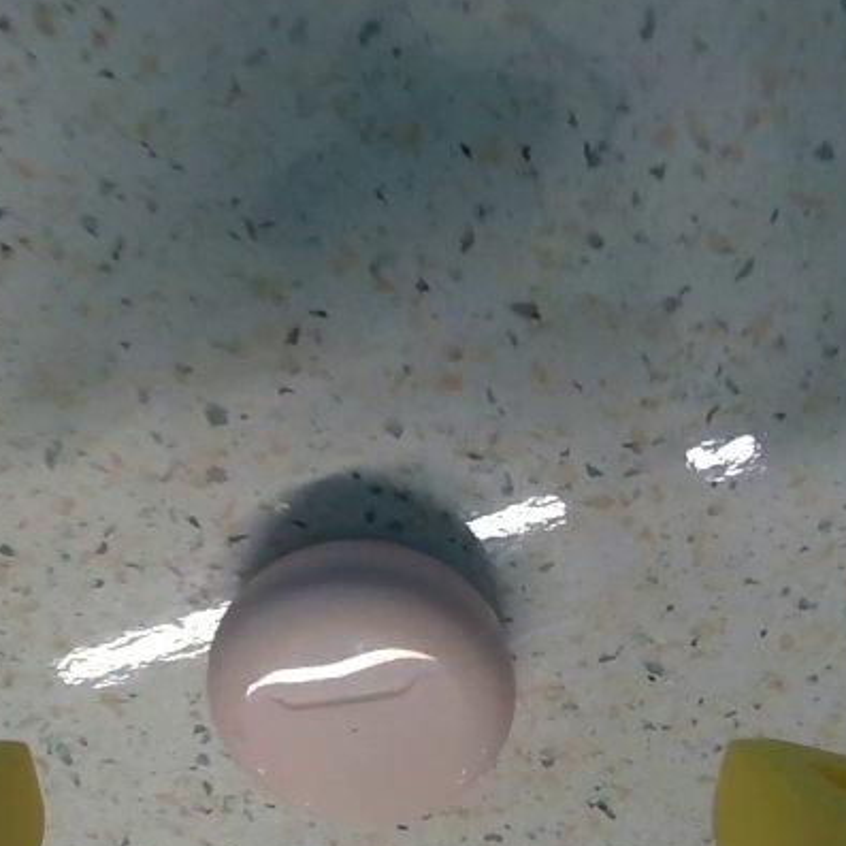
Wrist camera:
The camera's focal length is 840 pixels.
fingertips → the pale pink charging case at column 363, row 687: 31 mm
